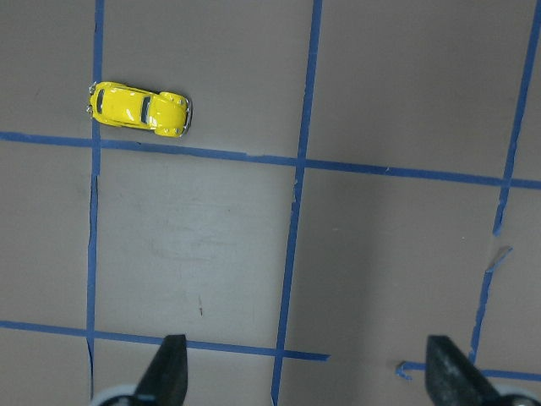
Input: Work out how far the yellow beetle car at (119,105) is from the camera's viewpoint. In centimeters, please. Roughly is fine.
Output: 42 centimeters
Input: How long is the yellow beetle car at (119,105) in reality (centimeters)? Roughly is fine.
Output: 11 centimeters
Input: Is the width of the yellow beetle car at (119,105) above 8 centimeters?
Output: no
